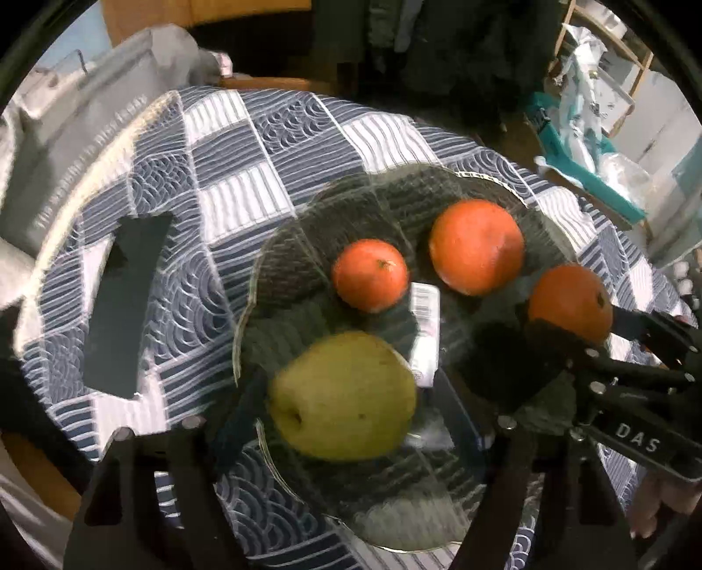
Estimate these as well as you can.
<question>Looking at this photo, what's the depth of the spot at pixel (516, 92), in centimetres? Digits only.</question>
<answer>35.4</answer>
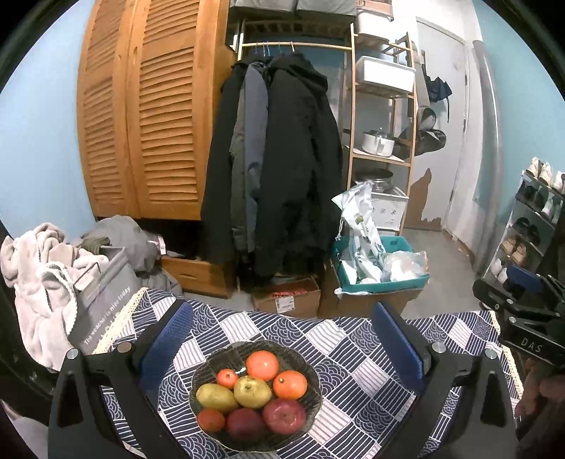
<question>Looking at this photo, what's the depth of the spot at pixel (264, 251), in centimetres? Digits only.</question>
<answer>69.7</answer>
